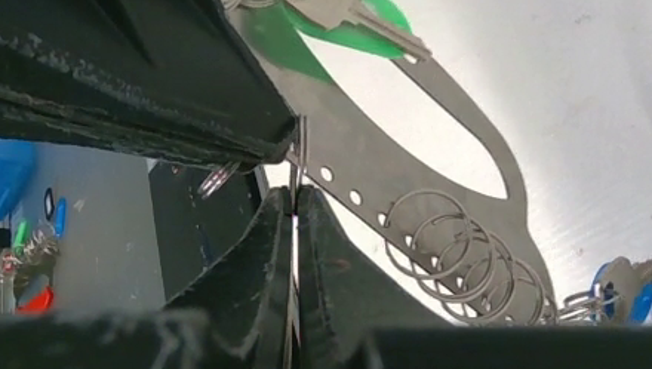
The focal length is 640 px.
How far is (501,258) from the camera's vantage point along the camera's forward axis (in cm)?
17.6

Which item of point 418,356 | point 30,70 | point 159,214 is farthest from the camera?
point 159,214

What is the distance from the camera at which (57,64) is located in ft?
0.340

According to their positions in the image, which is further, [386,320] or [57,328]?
[386,320]

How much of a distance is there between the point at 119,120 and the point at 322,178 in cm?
5.5

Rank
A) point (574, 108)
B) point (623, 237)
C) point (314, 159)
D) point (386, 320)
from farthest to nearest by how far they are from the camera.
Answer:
point (574, 108), point (623, 237), point (314, 159), point (386, 320)

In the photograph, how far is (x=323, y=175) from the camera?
0.522 feet

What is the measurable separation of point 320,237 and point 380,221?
56 mm

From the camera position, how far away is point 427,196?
169 millimetres

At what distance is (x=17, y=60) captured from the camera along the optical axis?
0.100 meters

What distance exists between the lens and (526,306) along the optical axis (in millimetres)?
177

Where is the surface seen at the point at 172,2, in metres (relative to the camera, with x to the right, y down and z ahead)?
(-0.033, -0.039, 0.133)

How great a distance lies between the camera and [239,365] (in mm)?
43

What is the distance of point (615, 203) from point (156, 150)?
0.207 metres

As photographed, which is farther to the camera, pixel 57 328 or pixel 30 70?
pixel 30 70

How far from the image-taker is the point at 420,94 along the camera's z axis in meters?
0.353

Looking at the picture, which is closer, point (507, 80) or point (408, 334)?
point (408, 334)

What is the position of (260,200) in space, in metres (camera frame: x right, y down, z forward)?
(-0.047, 0.011, 0.456)

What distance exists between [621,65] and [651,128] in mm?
30

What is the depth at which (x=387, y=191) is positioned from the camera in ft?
0.539

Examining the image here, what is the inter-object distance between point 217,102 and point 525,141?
205mm

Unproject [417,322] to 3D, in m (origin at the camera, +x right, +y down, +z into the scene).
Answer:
(0.010, 0.016, 0.075)

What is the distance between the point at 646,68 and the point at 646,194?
52 millimetres
